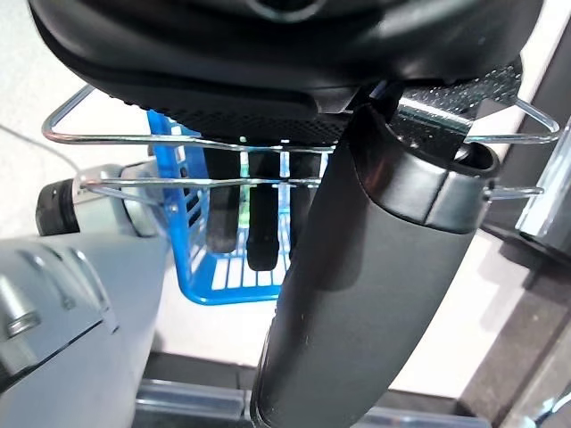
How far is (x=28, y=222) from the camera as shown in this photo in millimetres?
460

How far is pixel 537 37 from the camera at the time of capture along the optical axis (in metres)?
0.580

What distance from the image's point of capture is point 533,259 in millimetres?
705

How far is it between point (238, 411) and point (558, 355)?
753mm

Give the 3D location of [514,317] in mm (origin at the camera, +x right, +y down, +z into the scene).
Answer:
(574, 281, 746)

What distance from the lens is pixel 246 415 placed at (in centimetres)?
54.8

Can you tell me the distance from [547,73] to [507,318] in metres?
0.586

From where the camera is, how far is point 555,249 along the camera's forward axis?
544 millimetres

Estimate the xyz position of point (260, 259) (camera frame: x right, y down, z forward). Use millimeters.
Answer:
(-17, 27, 154)

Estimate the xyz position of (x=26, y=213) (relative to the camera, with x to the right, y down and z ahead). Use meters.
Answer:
(-0.424, 0.006, 0.457)

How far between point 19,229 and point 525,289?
107.4 cm

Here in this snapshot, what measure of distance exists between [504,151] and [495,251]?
0.759 ft

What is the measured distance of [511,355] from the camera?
2.519ft

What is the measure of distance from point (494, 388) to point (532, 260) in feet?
1.212

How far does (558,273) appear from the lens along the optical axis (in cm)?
73.0

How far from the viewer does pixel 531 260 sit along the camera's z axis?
70.5cm

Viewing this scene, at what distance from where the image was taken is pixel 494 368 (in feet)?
2.574
